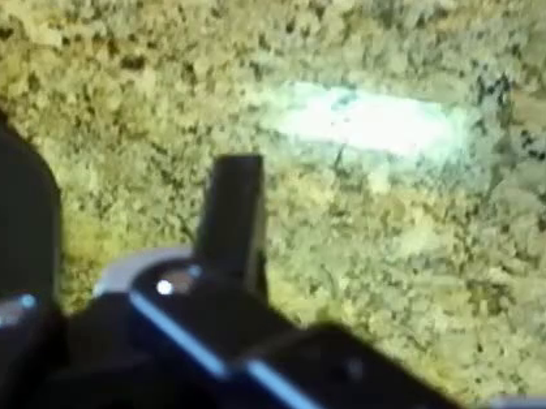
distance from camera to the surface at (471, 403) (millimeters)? 668 mm
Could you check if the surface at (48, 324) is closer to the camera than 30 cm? Yes
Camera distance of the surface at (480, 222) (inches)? 22.2 in
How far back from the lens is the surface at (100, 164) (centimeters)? 61.7 cm
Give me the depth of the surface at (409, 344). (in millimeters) 648 mm
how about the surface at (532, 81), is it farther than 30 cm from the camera Yes
